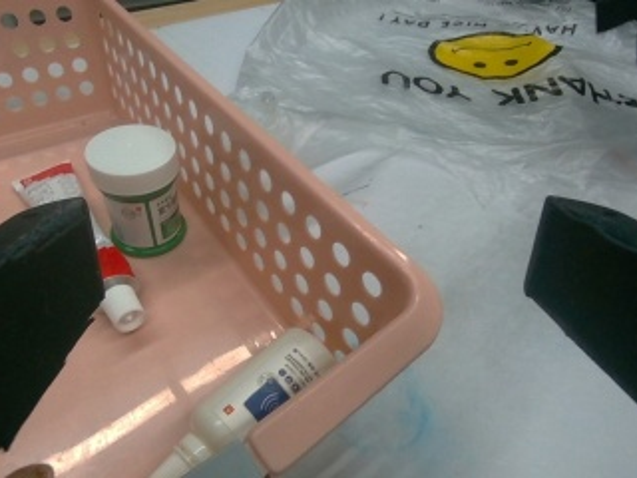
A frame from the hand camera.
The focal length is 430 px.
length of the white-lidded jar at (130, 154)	0.063 metres
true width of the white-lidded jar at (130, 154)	0.031 metres
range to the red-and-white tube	0.238 metres
